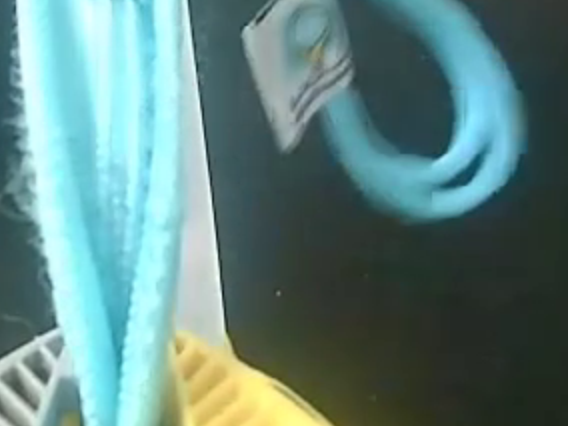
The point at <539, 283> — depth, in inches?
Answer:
13 inches
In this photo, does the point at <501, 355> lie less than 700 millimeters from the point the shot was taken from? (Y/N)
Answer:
Y
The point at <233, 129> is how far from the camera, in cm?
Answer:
43 centimeters
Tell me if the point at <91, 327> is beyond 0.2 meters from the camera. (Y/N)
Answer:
N
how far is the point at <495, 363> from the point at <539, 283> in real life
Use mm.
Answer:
36 millimeters
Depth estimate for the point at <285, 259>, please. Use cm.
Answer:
37 centimeters
